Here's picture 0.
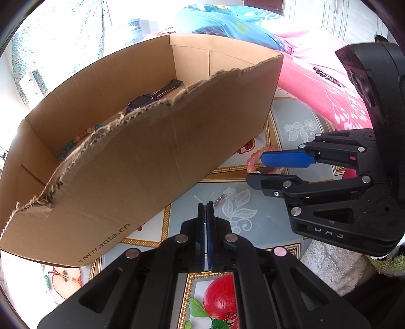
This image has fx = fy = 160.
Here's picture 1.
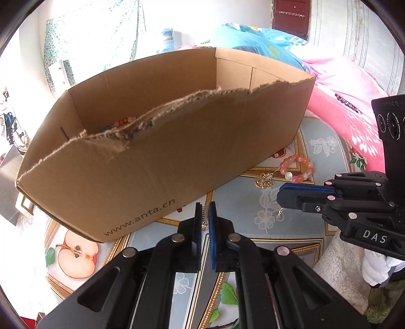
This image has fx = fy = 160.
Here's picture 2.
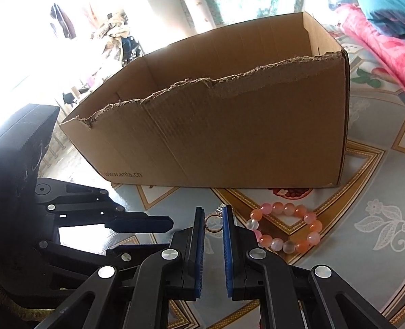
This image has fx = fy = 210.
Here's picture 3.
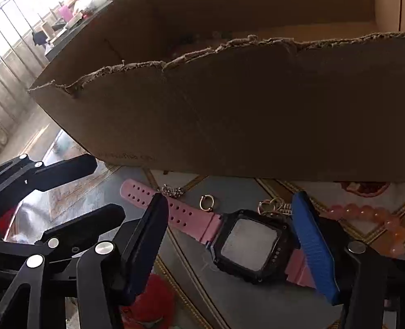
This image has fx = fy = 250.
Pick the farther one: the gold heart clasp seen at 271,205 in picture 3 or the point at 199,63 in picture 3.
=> The gold heart clasp seen at 271,205 in picture 3.
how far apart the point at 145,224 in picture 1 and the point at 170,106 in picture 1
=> Around 11.7 centimetres.
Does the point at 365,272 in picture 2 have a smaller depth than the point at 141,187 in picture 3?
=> Yes.
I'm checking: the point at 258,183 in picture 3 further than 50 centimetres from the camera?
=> No.
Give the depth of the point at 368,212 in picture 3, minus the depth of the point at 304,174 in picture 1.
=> -3.1 centimetres.
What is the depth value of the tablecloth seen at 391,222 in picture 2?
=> Around 9.7 centimetres.
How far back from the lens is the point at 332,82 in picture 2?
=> Around 9.1 centimetres.
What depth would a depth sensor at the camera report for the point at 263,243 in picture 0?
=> Around 13.1 centimetres.
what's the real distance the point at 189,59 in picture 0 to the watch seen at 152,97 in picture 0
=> Around 9.5 centimetres.
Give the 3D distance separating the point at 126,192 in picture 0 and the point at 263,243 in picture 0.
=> Around 12.9 centimetres.
